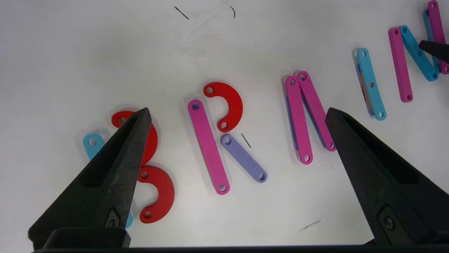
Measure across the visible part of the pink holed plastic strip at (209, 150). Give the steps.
Real size ≈ 13.1 cm
Edge pixels: (193, 100), (224, 194)
Size in the image = sqrt((224 - 193)^2 + (194 - 100)^2) = 99 px
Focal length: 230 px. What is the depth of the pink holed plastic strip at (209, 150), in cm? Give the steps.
Distance from the camera = focal length * real size / size in the image = 230 * 13.1 / 99 = 30.4 cm
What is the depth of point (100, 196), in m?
0.072
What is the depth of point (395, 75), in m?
0.384
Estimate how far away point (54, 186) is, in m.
0.262
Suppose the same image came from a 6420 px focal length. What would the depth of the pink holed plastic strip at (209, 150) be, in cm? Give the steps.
Distance from the camera = focal length * real size / size in the image = 6420 * 13.1 / 99 = 849.5 cm
